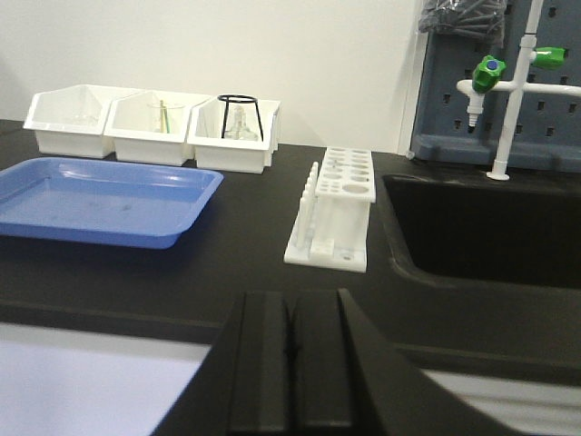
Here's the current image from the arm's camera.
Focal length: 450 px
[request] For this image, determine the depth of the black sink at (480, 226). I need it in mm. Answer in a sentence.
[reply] I'd estimate 917 mm.
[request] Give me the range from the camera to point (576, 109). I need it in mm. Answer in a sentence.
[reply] I'd estimate 1015 mm.
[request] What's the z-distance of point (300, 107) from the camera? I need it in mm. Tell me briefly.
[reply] 1090 mm, roughly.
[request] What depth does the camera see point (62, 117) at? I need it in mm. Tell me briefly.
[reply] 945 mm, roughly.
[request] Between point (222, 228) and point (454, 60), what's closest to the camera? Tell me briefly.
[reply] Going with point (222, 228).
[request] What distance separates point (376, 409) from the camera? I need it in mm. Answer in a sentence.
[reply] I'd estimate 71 mm.
